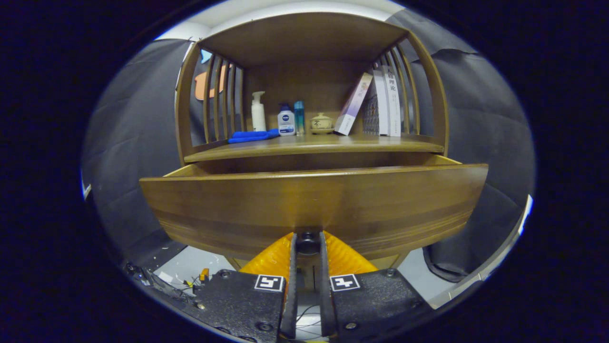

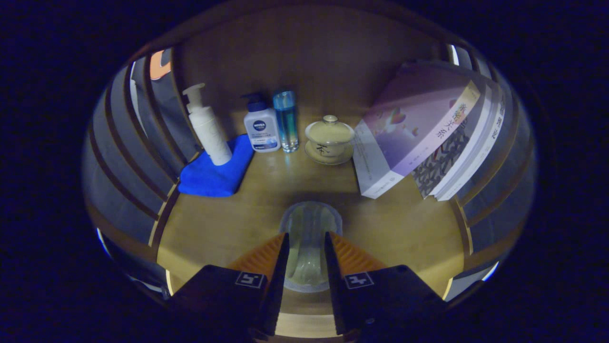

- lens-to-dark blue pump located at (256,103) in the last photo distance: 22 cm
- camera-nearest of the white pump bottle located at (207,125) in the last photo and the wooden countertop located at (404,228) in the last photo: The wooden countertop
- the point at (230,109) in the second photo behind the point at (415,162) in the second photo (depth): 11 cm
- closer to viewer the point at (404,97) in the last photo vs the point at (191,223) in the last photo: The point at (404,97) in the last photo
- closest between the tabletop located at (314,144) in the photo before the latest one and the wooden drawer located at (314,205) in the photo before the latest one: The wooden drawer
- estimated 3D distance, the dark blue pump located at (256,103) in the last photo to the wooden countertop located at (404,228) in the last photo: 31 cm
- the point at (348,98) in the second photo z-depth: 24 cm
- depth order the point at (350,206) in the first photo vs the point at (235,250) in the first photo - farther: The point at (235,250) in the first photo
